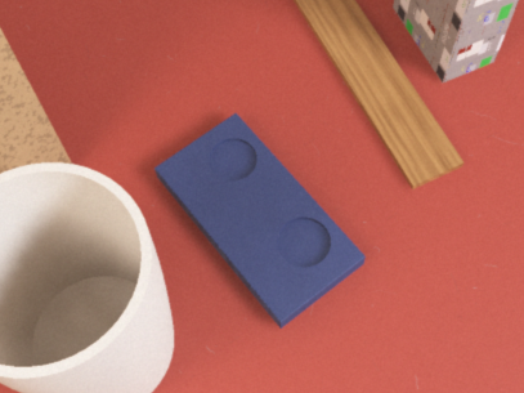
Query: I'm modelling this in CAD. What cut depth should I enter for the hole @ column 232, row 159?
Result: 0.3 centimeters
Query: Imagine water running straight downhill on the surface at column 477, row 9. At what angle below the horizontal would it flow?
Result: 90°
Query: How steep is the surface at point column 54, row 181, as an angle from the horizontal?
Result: 89°
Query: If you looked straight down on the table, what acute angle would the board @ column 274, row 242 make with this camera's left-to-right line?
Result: 52°
